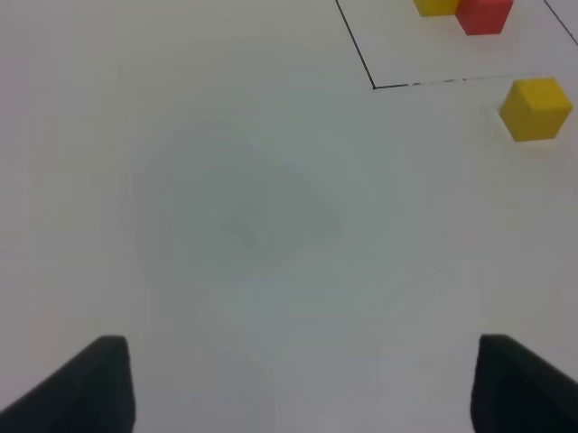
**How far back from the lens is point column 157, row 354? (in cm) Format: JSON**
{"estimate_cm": 37.1}

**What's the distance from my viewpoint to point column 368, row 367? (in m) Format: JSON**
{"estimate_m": 0.371}

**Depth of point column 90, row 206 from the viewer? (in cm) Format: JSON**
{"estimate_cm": 44.5}

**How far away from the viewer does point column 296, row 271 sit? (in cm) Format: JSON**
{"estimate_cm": 41.4}

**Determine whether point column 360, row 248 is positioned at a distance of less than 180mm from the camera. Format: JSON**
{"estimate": false}

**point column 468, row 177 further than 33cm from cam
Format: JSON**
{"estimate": true}

